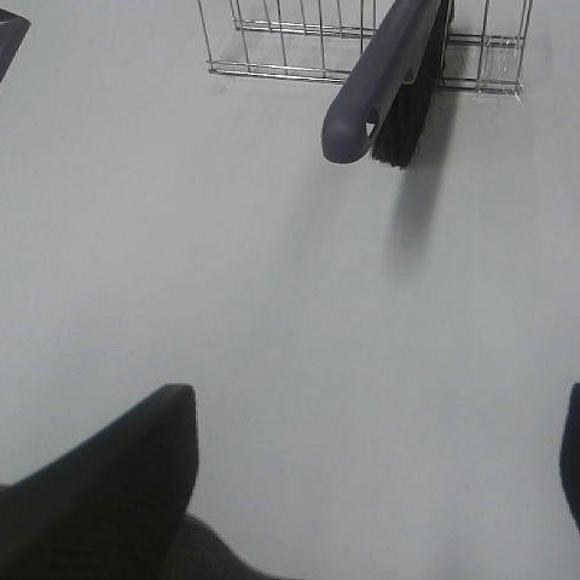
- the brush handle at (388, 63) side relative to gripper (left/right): right
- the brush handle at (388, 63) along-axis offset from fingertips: 11.3 inches
